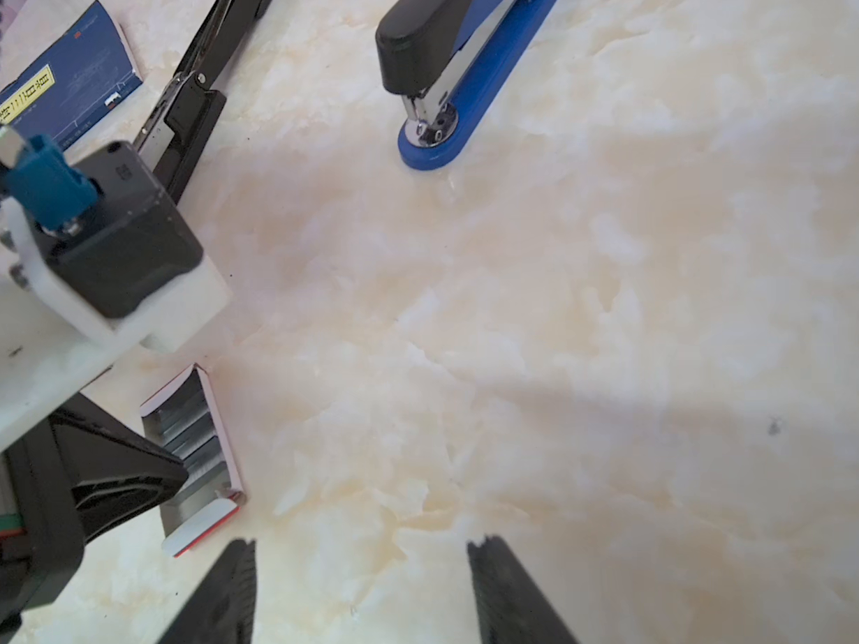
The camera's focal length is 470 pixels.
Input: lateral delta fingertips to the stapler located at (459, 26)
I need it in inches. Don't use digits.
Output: right by two inches
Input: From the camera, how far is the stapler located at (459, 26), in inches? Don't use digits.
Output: eight inches
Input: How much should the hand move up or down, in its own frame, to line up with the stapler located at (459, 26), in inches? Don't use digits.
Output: up by four inches
